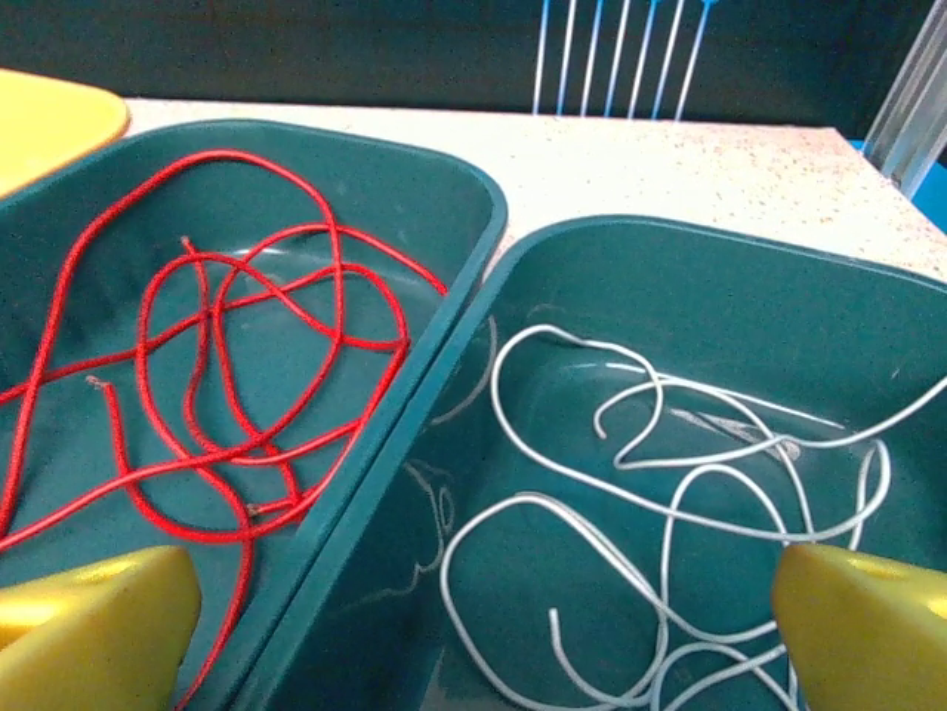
Input: sideways and vertical correction to aim the gripper at the yellow tray at 54,119?
Output: 21.0cm left and 5.4cm up
Input: What's the straight-line gap from fingertip to the teal bin at 836,339?
Output: 16.7cm
Input: What's the range from the camera to the yellow tray at 54,119?
Output: 28.3cm
